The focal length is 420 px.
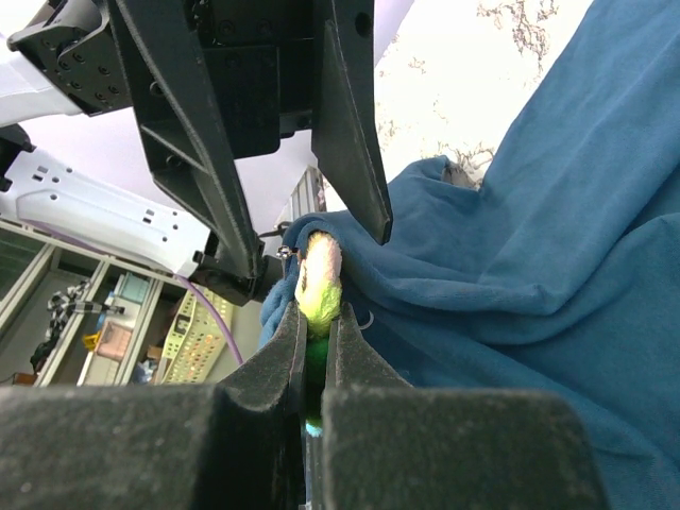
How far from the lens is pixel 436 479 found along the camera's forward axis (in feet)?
0.095

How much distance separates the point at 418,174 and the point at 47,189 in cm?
36.0

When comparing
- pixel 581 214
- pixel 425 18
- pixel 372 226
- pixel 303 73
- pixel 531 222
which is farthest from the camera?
pixel 425 18

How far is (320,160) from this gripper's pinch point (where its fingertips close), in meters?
0.077

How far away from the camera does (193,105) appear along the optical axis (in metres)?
0.130

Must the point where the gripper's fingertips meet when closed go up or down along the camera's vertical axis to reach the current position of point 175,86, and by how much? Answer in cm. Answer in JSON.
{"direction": "up", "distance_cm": 7.3}

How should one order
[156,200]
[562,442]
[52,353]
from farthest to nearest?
[52,353], [156,200], [562,442]

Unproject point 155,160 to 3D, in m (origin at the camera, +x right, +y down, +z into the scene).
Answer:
(-0.078, -0.041, 0.173)

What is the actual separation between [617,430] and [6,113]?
0.413m

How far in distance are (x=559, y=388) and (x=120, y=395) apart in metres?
0.202

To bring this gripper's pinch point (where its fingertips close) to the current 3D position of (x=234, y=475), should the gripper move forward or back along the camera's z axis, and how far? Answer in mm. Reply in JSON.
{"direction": "back", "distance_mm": 100}

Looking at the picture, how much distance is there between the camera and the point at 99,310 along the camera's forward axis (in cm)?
232.6

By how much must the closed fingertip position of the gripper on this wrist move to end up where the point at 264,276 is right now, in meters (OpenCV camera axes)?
(-0.093, 0.004, 0.369)

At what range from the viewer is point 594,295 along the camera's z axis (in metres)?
0.192

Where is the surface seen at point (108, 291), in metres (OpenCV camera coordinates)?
(-1.404, 0.201, 2.473)

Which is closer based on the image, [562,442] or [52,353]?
[562,442]

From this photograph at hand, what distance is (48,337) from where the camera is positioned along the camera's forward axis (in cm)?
213.9

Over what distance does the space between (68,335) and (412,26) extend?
7.542 ft

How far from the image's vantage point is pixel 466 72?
0.390 m

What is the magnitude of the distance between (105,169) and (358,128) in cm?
71.8

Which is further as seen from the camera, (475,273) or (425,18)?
(425,18)

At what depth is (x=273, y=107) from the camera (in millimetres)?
187

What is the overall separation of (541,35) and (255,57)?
250 millimetres

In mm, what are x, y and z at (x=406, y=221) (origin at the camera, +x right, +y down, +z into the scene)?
(44, -25, 290)

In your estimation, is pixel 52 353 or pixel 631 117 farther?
pixel 52 353

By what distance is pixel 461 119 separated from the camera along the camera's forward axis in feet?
1.217

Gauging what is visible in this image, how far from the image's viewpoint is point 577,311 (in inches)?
7.70
